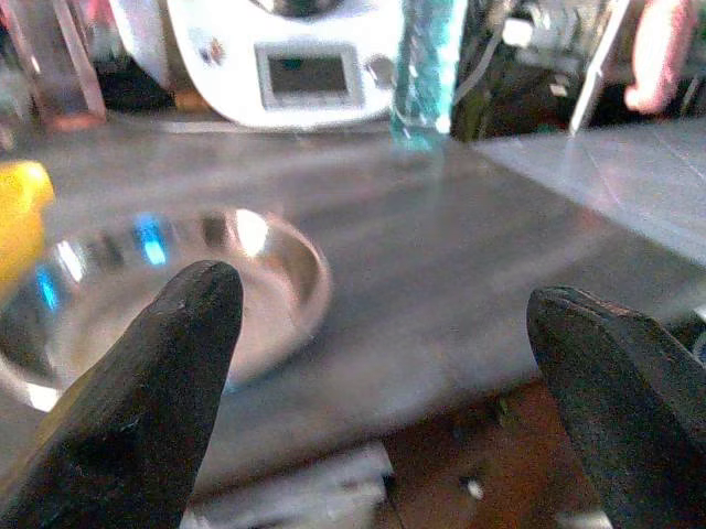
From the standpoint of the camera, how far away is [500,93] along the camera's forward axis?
29.86 inches

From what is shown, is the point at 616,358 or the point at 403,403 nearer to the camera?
the point at 616,358

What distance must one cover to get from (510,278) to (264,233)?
0.533ft

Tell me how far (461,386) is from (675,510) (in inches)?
6.44

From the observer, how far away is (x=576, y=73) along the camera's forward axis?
24.59 inches

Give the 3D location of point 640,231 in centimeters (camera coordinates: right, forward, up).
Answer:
(23.3, 36.3, 2.8)

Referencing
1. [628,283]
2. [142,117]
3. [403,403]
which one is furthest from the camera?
[142,117]

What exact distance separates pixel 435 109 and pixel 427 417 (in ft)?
1.308

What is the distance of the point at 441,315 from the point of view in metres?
0.261

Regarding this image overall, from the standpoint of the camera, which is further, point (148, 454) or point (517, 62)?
point (517, 62)

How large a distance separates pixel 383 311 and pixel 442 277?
0.057 meters

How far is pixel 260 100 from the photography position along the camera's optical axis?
1.708ft

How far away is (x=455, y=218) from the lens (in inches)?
14.61

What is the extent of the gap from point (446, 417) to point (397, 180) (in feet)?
0.883

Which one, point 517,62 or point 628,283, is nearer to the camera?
point 628,283

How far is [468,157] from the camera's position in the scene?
0.505 meters

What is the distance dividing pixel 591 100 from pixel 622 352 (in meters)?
0.663

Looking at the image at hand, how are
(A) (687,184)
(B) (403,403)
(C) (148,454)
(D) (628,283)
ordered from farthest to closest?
1. (A) (687,184)
2. (D) (628,283)
3. (B) (403,403)
4. (C) (148,454)

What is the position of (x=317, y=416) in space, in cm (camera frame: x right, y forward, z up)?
(-1.7, 20.2, -6.7)

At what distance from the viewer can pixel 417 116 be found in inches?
20.56

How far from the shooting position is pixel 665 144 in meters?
0.577

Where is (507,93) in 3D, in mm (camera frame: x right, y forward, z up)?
(255, 744, 288)

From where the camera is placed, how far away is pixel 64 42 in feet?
1.718
